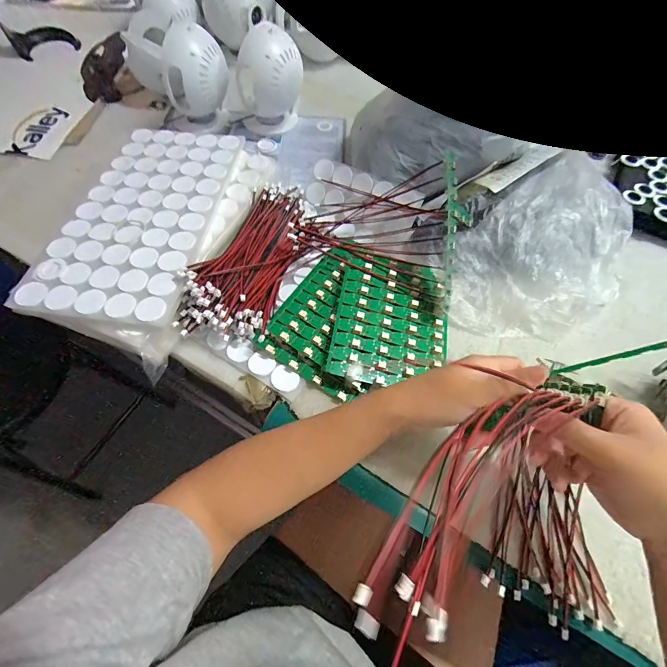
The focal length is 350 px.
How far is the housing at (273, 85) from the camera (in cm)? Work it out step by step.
Opposite edges: (269, 21), (269, 135)
Real size ~ 17.8 cm
Size in pixels = 135 - 21 = 114 px
Distance from the camera = focal length * real size / size in pixels = 350 * 17.8 / 114 = 54.6 cm
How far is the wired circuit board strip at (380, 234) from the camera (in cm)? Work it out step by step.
Opposite edges: (297, 226), (468, 226)
Real size ~ 20.0 cm
Size in pixels = 468 - 297 = 171 px
Distance from the camera = focal length * real size / size in pixels = 350 * 20.0 / 171 = 40.9 cm
